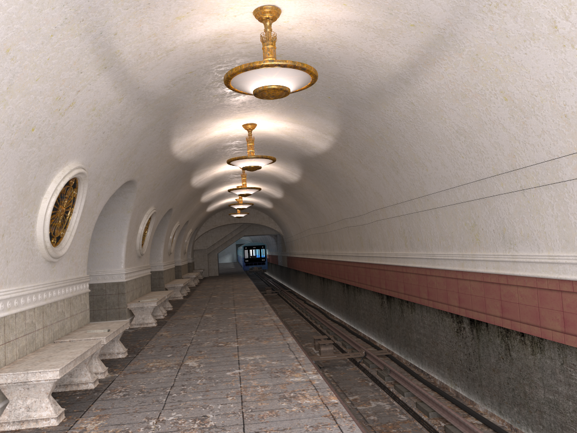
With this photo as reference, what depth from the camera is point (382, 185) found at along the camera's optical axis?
9.83 m

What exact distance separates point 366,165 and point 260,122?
7.49ft

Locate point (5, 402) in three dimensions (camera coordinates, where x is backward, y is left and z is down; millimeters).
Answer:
(-4701, 2658, 1747)

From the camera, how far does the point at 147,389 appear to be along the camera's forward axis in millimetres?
5497

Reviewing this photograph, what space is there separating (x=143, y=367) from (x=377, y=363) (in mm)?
4956

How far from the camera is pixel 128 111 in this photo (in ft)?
21.2

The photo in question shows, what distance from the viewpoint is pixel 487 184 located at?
6251 millimetres

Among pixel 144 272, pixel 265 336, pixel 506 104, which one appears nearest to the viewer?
pixel 506 104

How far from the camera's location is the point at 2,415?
445 cm

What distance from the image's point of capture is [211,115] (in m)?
8.86

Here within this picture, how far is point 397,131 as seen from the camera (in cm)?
763

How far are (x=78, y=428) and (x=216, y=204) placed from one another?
20083 mm

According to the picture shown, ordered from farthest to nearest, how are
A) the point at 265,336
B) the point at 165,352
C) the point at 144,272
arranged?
1. the point at 144,272
2. the point at 265,336
3. the point at 165,352

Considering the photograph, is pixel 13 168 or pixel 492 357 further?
pixel 492 357

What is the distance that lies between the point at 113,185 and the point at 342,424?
555cm

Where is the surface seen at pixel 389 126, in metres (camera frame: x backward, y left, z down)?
(-7.68, -1.55, -1.39)

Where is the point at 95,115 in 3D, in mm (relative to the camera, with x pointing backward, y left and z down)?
(-5725, 2211, -1159)

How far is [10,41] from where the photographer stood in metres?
3.60

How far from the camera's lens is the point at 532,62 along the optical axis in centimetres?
446

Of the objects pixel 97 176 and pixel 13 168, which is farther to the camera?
pixel 97 176

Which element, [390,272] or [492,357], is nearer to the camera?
[492,357]

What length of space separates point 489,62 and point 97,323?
247 inches

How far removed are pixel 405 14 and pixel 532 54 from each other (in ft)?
4.22
